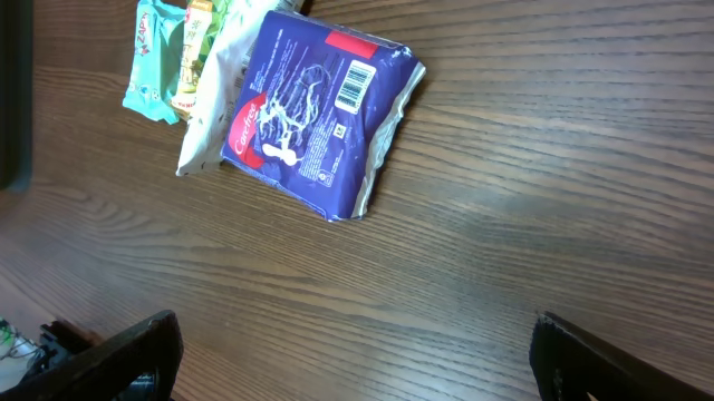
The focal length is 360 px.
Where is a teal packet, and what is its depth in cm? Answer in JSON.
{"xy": [160, 17], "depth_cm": 35.2}
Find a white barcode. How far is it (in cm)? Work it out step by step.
Location: (360, 71)
Edges: (345, 109), (365, 63)
Span in pixels = sqrt((365 - 345)^2 + (109 - 63)^2) = 50 px
Real span: about 3.2 cm
Distance = focal length * real span / span in pixels = 360 * 3.2 / 50 = 23.0 cm
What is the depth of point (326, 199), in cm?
25.5
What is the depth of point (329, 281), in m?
0.320
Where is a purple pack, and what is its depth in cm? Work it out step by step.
Location: (333, 77)
Edges: (283, 190), (351, 30)
Span in pixels = sqrt((351 - 283)^2 + (190 - 30)^2) = 174 px
Real span: about 12.3 cm
Distance = focal length * real span / span in pixels = 360 * 12.3 / 174 = 25.4 cm
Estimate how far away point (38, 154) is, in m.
0.536
